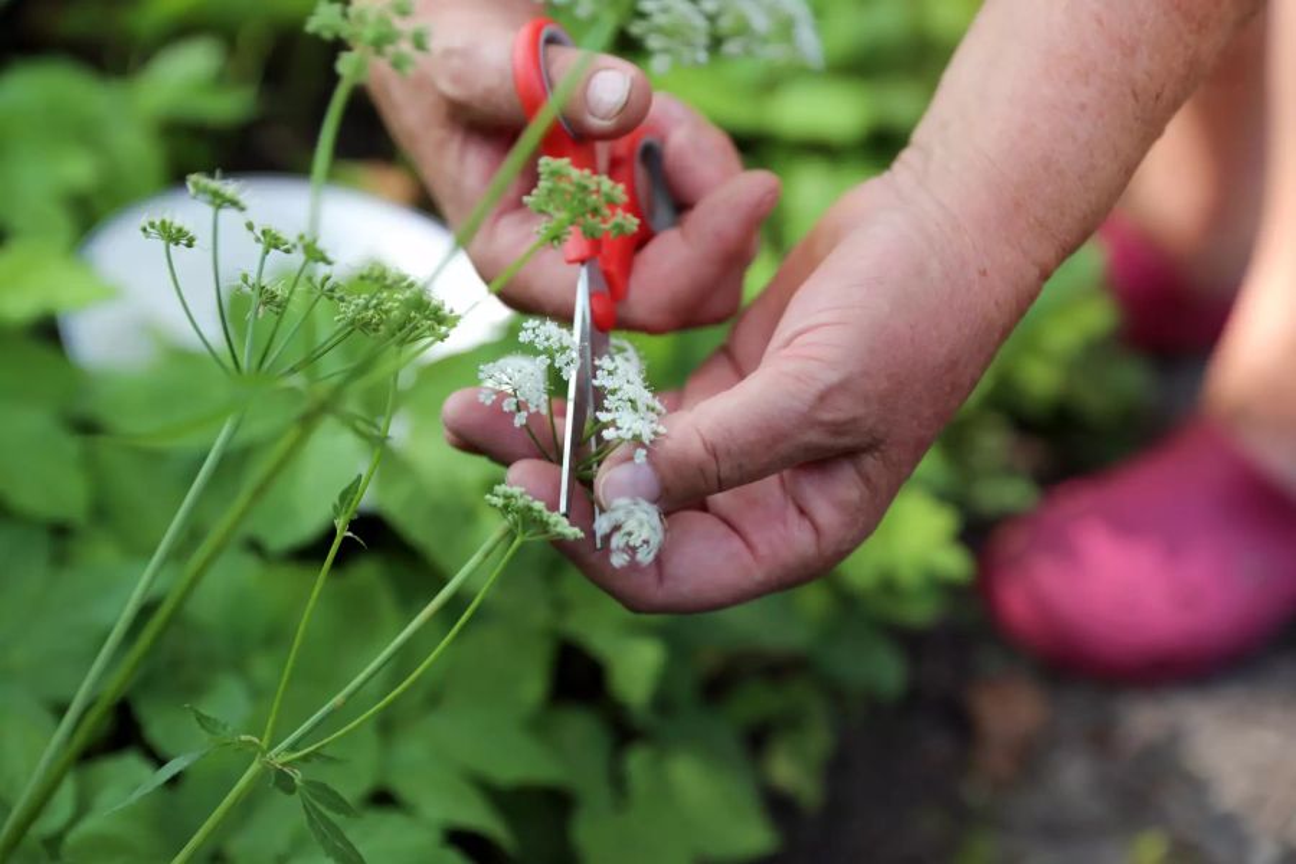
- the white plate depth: 37 in
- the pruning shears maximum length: 6 in
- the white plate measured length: 7 in
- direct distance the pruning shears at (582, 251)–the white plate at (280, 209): 14 in
